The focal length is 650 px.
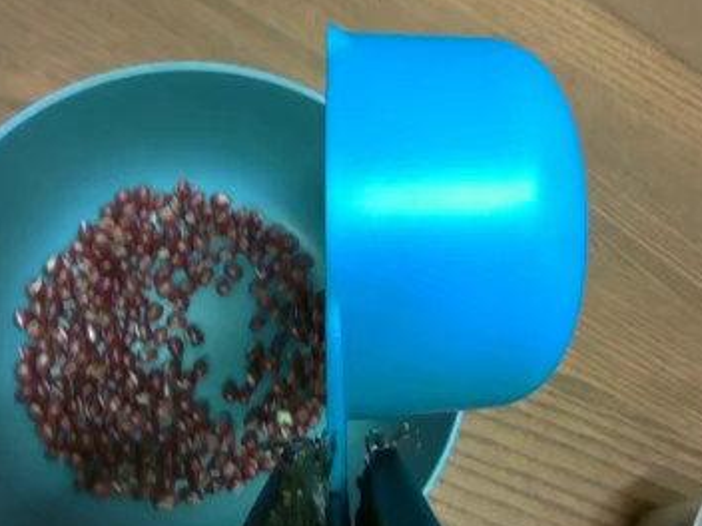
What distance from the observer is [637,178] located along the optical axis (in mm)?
401

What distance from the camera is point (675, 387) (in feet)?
1.203

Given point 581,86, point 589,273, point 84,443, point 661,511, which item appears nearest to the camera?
point 84,443

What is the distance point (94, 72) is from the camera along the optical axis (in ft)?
1.002

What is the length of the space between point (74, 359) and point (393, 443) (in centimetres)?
11.4

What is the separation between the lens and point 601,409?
347 millimetres

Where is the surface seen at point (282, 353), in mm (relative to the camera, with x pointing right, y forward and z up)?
(-27, 256, -35)

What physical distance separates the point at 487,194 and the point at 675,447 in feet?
1.073

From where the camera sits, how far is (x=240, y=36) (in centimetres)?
33.6

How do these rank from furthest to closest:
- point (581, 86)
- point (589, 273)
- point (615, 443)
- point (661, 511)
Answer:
point (581, 86) > point (589, 273) > point (615, 443) > point (661, 511)

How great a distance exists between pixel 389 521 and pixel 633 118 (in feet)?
1.338

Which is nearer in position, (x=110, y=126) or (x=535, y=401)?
(x=110, y=126)

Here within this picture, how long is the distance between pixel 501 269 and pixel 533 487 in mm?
264

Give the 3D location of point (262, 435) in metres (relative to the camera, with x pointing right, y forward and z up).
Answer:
(-0.033, 0.245, -0.064)

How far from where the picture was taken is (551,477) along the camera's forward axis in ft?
1.075

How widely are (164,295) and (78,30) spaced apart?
0.497 ft

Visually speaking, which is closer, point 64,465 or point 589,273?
point 64,465

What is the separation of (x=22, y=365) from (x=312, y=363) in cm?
10.3

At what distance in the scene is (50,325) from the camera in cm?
22.8

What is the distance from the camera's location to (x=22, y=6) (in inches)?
11.91

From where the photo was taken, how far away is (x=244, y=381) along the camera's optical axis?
0.250m

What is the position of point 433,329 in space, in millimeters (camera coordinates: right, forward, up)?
(12, 94, -10)

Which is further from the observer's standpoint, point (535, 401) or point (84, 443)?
point (535, 401)
